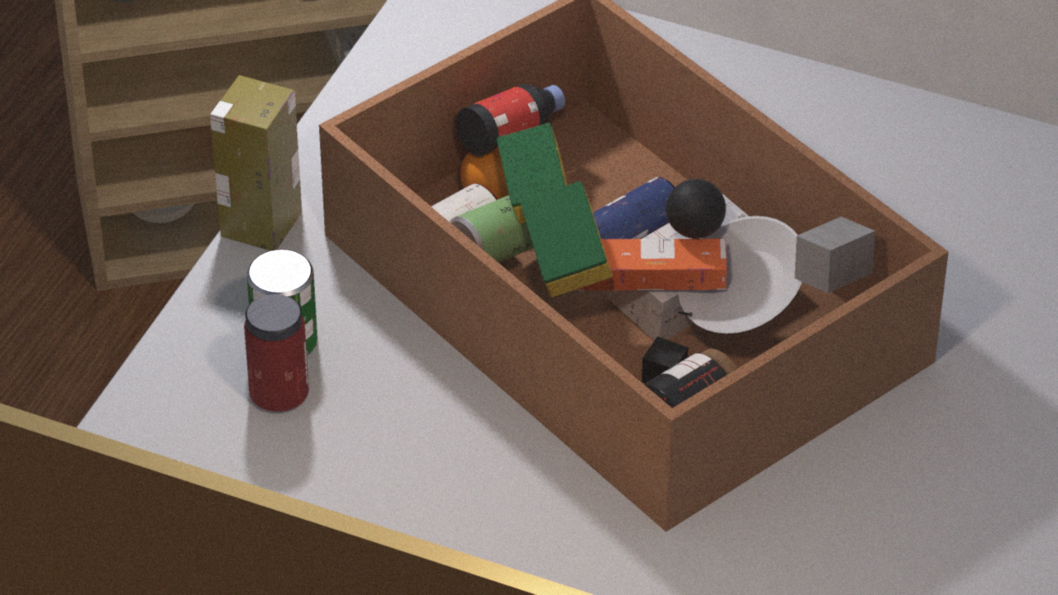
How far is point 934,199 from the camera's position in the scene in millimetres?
3898

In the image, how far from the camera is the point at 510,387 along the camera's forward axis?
3652 mm

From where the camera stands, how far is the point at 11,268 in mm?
5135

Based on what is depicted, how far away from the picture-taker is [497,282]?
356.4cm

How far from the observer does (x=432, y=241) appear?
143.35 inches

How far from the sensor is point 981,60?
13.041ft

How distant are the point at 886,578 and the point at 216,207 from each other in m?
1.99

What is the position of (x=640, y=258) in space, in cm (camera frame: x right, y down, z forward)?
(12.4, -4.3, 365.6)

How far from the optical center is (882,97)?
4030mm

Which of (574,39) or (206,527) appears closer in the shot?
(206,527)

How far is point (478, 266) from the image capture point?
11.754 ft

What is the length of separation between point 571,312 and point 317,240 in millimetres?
317

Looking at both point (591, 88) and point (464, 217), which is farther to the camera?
point (591, 88)

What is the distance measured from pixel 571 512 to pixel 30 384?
1.62 metres

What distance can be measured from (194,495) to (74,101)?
1838mm

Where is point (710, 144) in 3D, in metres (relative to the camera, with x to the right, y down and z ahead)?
(0.210, -0.178, 3.842)

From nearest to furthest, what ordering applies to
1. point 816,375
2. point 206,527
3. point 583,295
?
1. point 206,527
2. point 816,375
3. point 583,295

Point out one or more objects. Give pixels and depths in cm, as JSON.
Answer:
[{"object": "box", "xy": [664, 264], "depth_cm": 364.9}, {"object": "block", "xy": [834, 254], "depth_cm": 356.5}]
